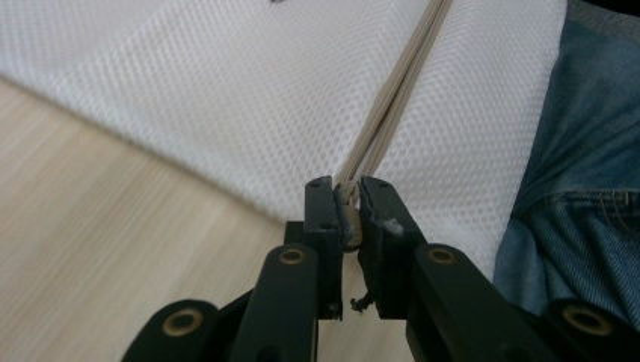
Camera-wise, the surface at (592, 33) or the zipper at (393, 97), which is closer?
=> zipper at (393, 97)
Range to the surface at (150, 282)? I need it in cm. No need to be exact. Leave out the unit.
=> 13
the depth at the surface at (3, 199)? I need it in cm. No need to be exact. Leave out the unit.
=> 14
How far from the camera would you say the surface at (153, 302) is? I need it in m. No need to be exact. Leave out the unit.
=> 0.13
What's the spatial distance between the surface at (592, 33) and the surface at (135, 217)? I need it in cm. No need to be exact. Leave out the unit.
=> 36
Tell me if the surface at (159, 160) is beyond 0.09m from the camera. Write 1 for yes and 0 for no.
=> 1
